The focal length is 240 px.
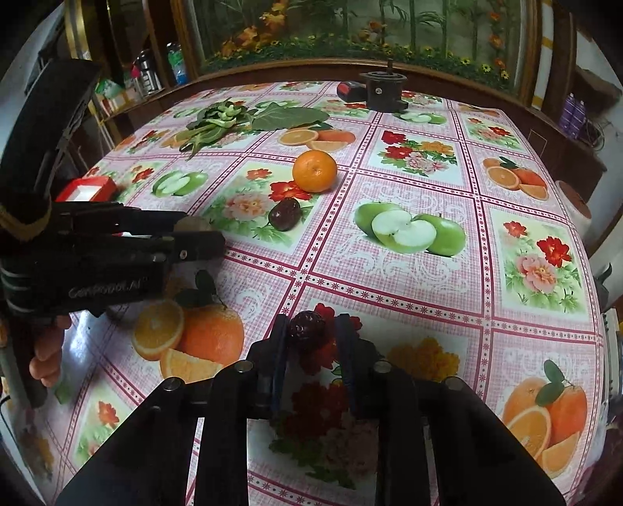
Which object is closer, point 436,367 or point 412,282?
point 436,367

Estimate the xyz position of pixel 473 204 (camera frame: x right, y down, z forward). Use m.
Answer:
(0.142, -0.047, 0.168)

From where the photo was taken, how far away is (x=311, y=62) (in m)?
0.819

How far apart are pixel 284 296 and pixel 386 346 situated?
0.215ft

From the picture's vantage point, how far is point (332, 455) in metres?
0.086

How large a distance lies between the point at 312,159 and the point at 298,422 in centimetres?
17.5

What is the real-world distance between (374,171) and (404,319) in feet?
0.470

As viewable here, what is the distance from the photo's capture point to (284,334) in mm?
103

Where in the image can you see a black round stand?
(382, 91)

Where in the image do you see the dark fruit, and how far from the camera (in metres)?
(306, 326), 0.116 metres

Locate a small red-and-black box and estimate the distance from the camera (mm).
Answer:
(349, 90), 317 mm

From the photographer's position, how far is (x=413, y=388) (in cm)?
6.4

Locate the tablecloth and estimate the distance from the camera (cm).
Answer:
(448,272), 13.7 cm

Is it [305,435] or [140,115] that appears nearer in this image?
[305,435]

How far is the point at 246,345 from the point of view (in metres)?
0.125

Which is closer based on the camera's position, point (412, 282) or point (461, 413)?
point (461, 413)

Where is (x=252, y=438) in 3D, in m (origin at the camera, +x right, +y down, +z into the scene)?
(-0.029, 0.090, 0.094)

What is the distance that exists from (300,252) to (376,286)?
5.5 cm

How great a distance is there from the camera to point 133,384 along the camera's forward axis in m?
0.109

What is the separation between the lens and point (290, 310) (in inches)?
5.33

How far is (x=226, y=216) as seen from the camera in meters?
0.186
